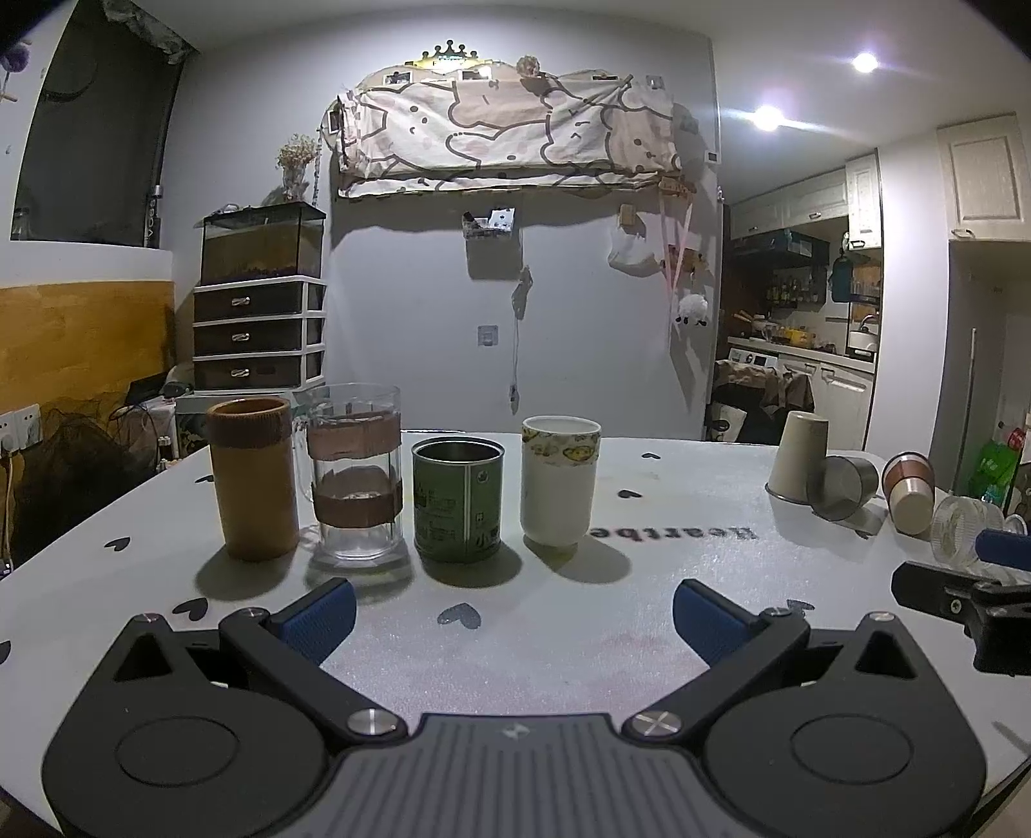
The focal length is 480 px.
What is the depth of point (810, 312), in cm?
266.8
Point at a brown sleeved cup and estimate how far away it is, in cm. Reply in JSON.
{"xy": [253, 477], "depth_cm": 32.2}
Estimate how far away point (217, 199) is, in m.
1.070
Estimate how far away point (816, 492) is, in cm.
48.8
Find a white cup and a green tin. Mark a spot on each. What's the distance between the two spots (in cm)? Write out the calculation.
White cup: at (559, 477), depth ~ 36.7 cm
Green tin: at (458, 500), depth ~ 35.0 cm
Offset across the image ~ 7.7 cm
Depth offset = 36.7 - 35.0 = 1.7 cm
Distance = sqrt(offset across the image**2 + depth offset**2) = sqrt(7.7**2 + 1.7**2) = 7.9 cm
